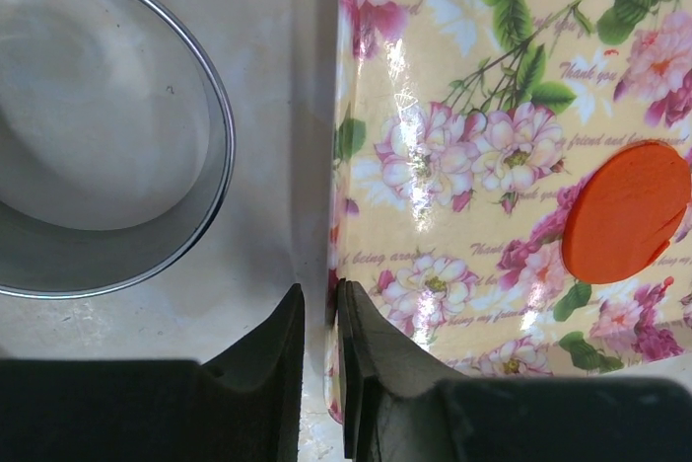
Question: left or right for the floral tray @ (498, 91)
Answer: right

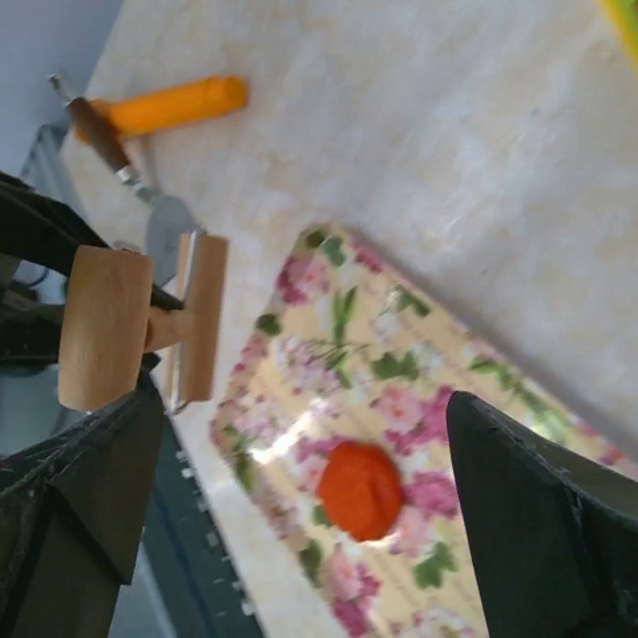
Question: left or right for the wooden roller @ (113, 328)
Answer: left

